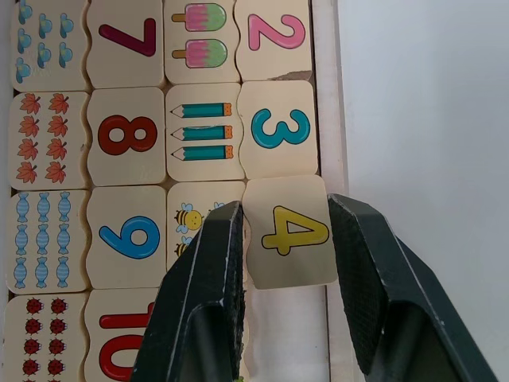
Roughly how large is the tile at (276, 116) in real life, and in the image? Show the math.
Physical size ≈ 3.5 cm
Endpoints: (274, 81), (280, 175)
Size in pixels = sqrt((280 - 274)^2 + (175 - 81)^2) = 94 px
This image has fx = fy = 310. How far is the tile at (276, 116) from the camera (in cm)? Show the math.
Distance from the camera = focal length * physical size / size in pixels = 310 * 3.5 / 94 = 11.5 cm
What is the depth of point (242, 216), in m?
0.109
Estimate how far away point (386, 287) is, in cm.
6.1
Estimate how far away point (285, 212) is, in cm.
10.8
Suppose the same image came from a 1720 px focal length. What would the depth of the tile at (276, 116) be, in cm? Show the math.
Distance from the camera = focal length * physical size / size in pixels = 1720 * 3.5 / 94 = 64.0 cm
